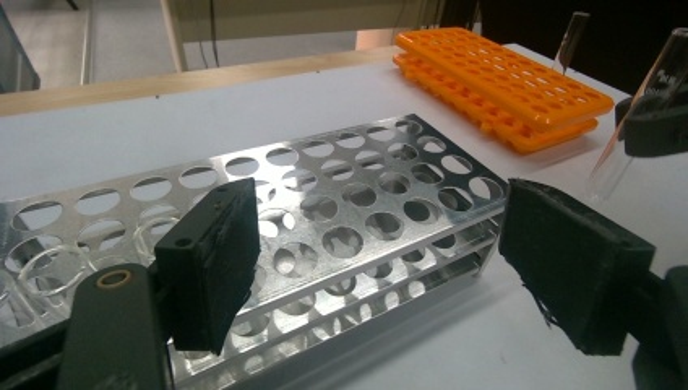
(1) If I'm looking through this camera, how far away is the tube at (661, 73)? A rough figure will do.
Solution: 175 mm
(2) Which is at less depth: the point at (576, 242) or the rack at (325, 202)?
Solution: The point at (576, 242)
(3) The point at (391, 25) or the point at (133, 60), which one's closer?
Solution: The point at (391, 25)
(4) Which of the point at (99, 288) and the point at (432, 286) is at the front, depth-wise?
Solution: The point at (99, 288)
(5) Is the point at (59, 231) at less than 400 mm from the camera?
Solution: Yep
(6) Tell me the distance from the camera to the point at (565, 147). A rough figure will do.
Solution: 380 mm
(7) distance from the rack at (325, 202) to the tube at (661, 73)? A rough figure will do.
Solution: 180 mm
